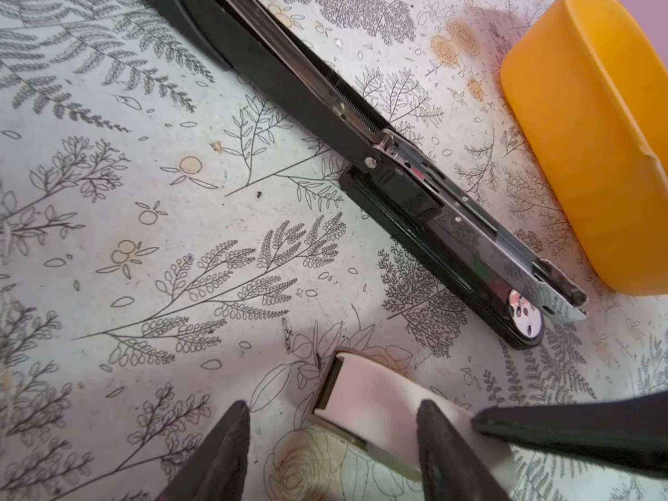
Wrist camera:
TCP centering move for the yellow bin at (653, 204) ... 8 inches to the right, then 1 inch up
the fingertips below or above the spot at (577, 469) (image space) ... above
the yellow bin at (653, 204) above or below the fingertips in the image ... above
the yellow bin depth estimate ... 8 inches
